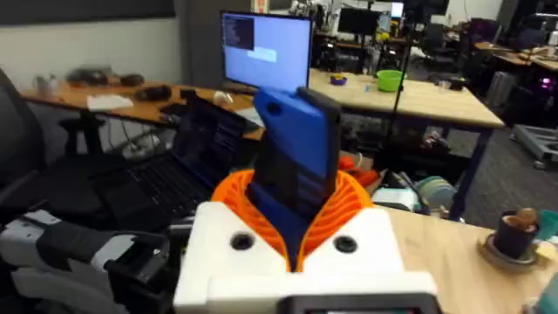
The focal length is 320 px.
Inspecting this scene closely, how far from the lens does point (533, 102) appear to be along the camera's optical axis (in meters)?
3.88

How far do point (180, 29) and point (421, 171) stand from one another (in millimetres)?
2264

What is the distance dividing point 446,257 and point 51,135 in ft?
6.49

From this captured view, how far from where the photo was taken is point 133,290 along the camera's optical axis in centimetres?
36.0

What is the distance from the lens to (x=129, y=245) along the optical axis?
1.302 ft

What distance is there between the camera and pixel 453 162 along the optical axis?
205.1 centimetres

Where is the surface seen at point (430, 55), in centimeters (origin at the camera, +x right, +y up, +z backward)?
(250.9, 164.9, -542.4)

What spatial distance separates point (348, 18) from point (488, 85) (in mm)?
2480

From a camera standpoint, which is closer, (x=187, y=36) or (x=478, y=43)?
(x=187, y=36)

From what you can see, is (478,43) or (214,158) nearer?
(214,158)

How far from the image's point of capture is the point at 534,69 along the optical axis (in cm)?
401.7

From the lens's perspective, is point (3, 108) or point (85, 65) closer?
point (3, 108)

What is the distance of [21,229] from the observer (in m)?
0.41

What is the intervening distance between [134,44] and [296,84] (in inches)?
60.58

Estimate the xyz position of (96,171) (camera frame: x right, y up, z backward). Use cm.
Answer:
(-87.9, -9.1, -150.3)

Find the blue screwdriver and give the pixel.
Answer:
[296,153]

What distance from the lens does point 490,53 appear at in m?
4.73

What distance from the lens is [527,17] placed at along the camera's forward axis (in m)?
5.08
